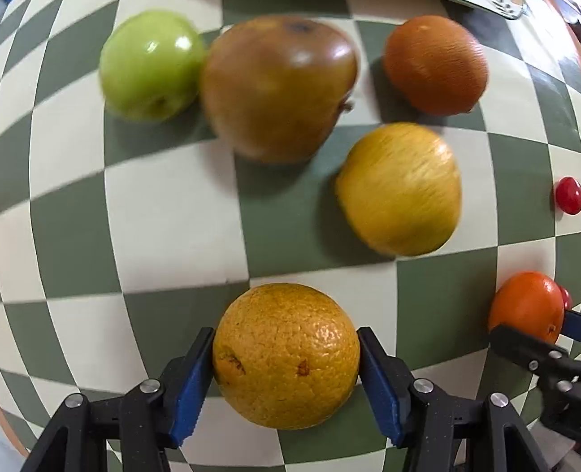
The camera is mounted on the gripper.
depth reading for the dark orange at (x=434, y=65) = 84 mm
depth reading for the green apple at (x=149, y=65) = 89 mm
depth reading for the yellow-orange citrus at (x=285, y=356) = 79 mm
depth reading for the spot at (x=331, y=394) = 81 mm
depth reading for the spot at (x=520, y=269) = 138 mm
depth reading for the brown-green apple at (x=279, y=90) = 82 mm
est. distance the checkered tablecloth at (x=166, y=215) to the green apple at (x=149, y=65) = 76 mm
